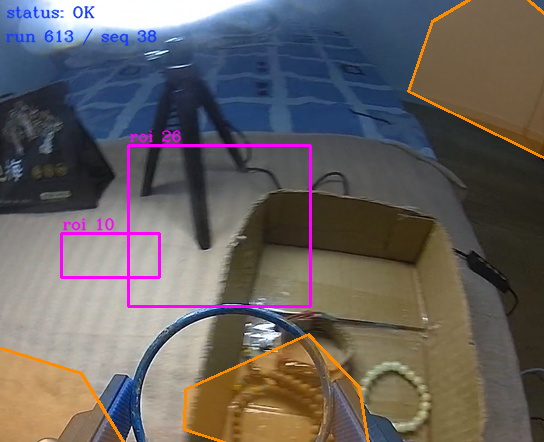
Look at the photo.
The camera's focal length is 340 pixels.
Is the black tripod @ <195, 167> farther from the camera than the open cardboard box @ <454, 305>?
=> yes
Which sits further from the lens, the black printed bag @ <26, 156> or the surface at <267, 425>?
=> black printed bag @ <26, 156>
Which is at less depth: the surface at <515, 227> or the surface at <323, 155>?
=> surface at <323, 155>
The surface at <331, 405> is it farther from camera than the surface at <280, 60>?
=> no
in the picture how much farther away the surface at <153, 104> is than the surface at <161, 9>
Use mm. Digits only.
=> 403
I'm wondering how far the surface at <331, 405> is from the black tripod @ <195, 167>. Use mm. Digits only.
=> 260
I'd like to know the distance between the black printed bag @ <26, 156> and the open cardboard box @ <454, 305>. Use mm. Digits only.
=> 482
